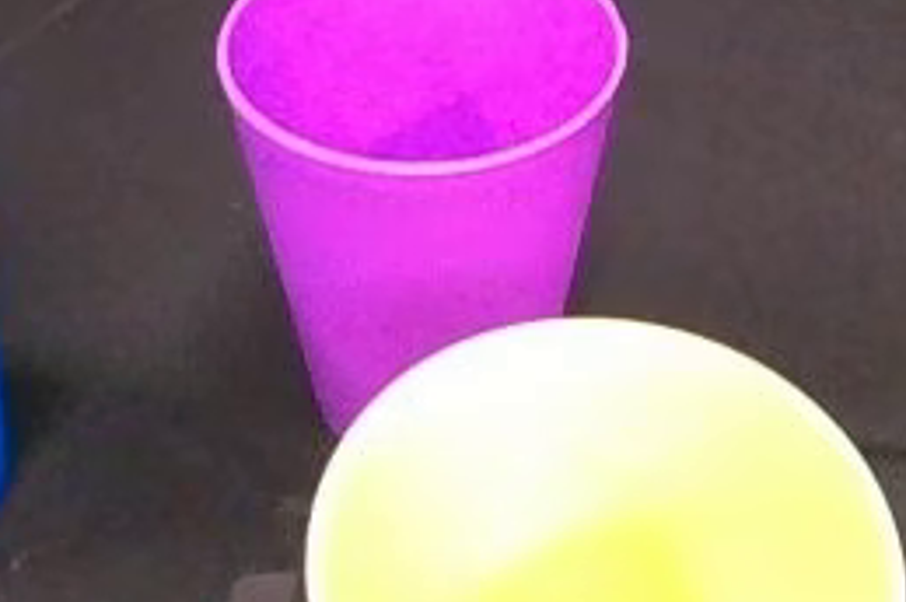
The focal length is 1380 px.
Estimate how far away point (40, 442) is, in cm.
25.7
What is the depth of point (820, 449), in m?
0.16
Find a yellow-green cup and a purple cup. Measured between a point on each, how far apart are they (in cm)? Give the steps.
Yellow-green cup: at (606, 568), depth ≈ 17.9 cm
Purple cup: at (421, 78), depth ≈ 25.7 cm
Offset in the image plane ≈ 7.4 cm
Depth offset = 25.7 - 17.9 = 7.8 cm
Distance = √(offset in the image plane² + depth offset²) = √(7.4² + 7.8²) = 10.8 cm
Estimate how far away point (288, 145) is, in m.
0.20
